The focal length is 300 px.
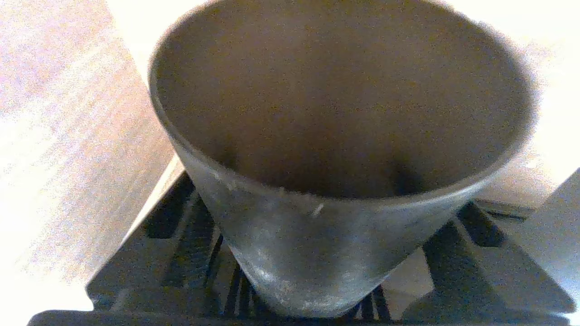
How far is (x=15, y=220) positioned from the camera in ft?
0.37

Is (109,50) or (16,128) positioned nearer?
(16,128)

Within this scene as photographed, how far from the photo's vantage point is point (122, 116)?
0.520 feet

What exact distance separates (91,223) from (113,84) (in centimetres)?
7.2

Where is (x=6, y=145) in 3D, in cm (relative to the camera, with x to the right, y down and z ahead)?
(-10.3, -0.9, 10.5)

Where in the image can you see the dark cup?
(335,158)

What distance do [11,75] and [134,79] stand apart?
0.07 m

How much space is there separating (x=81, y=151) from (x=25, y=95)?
34mm

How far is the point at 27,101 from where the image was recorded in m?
0.11

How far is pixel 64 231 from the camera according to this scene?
13.4cm

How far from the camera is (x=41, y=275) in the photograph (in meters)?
0.13

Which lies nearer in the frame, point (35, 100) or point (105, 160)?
point (35, 100)

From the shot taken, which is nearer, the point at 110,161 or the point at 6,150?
the point at 6,150

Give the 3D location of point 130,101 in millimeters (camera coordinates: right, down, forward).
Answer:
(-90, -38, 163)

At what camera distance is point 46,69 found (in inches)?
4.53

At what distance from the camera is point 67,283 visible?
5.52 inches

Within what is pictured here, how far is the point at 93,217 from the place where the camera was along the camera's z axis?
5.89 inches
